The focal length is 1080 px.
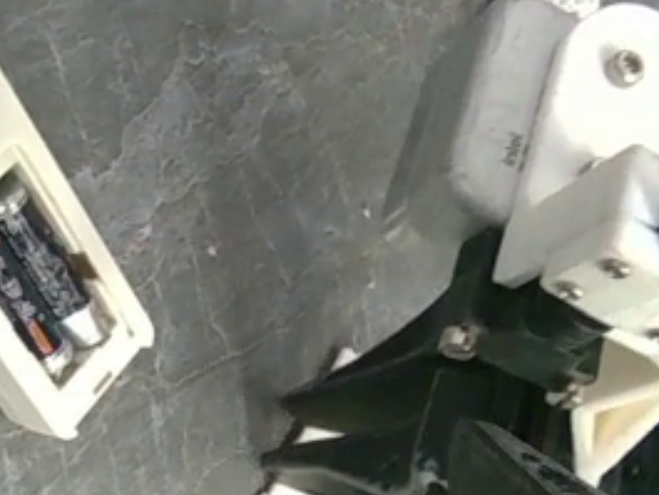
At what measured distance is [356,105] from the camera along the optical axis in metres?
0.33

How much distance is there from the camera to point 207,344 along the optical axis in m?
0.29

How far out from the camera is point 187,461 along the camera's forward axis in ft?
0.95

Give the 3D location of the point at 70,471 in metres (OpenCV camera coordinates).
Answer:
(-0.063, 0.055, 0.254)

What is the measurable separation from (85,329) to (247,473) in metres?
0.10

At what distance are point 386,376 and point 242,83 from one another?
87 mm

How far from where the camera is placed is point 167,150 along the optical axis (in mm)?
269

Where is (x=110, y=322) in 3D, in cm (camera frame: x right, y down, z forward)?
(-4.9, 1.7, 23.6)

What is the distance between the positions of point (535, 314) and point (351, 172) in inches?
6.63

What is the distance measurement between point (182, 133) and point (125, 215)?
2.8 cm

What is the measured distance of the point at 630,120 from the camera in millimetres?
167

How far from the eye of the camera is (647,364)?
184mm

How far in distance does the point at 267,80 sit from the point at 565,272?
0.523 ft

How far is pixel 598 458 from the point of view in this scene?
0.20 metres

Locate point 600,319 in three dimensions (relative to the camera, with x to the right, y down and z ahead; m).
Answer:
(0.039, 0.011, 0.164)

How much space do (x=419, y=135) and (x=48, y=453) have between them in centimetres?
12.5

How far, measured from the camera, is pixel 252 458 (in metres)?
0.31

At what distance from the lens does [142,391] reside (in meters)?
0.27

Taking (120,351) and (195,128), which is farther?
(195,128)
